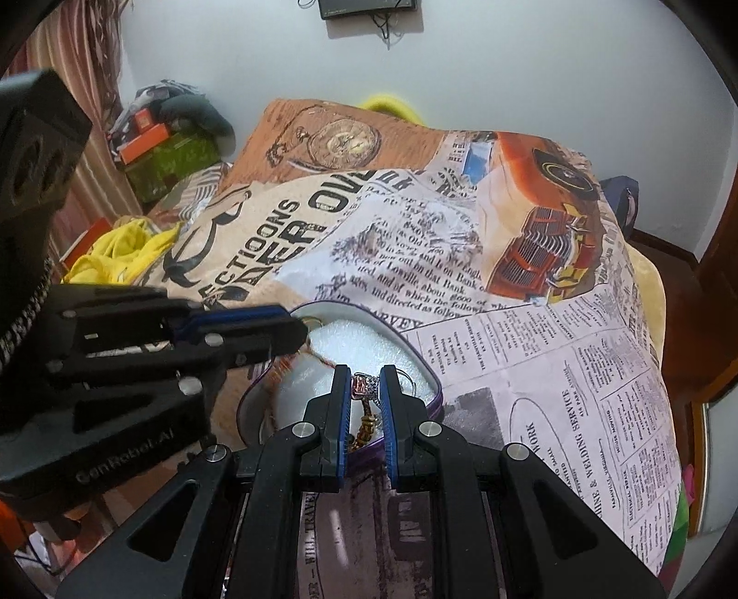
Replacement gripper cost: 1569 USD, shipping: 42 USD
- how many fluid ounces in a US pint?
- 16 fluid ounces
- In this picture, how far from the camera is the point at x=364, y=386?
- I'd say 131 mm.
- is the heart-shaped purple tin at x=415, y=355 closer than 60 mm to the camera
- No.
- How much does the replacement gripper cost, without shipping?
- 1569 USD
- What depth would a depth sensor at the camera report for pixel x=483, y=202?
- Looks like 350 mm.
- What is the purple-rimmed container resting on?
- a newspaper-print cloth
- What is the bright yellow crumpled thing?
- It's a piece of bright yellow fabric, bunched up.
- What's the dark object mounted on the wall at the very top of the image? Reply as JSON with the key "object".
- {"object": "a dark box-shaped device with cables hanging below it"}
